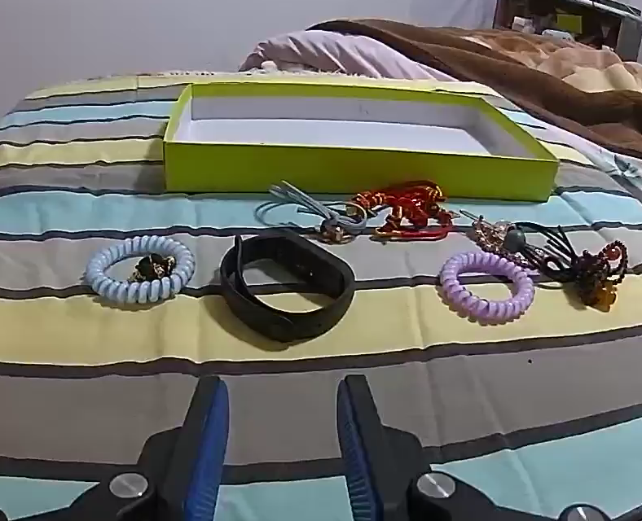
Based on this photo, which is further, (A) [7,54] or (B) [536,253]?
(A) [7,54]

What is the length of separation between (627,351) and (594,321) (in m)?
0.027

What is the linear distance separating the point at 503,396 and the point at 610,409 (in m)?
0.054

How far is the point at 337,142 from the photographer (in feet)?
1.311

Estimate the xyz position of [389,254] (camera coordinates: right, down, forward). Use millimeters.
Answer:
(38, -3, 276)

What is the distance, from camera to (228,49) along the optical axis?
147.8cm

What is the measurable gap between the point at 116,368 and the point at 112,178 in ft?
0.581

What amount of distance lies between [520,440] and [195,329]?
14.3 cm

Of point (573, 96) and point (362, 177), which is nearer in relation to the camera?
point (362, 177)

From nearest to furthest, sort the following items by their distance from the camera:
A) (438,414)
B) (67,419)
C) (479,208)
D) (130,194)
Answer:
(67,419) < (438,414) < (130,194) < (479,208)

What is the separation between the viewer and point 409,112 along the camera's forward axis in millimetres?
453

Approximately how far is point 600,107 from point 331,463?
810mm

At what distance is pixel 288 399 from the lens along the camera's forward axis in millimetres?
184

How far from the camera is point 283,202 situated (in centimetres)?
31.2

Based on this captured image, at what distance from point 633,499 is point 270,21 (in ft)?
5.434

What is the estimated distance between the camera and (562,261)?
0.284m

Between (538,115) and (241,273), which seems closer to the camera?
(241,273)

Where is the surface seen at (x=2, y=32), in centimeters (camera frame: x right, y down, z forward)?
(-80.8, -59.1, 100.1)

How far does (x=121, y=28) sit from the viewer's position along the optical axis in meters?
1.220

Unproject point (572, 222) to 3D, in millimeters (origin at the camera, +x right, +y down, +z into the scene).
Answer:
(183, -27, 331)

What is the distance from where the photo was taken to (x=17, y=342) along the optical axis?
0.622 ft

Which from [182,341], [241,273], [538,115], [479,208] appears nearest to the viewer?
[182,341]

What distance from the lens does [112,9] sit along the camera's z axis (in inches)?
46.05
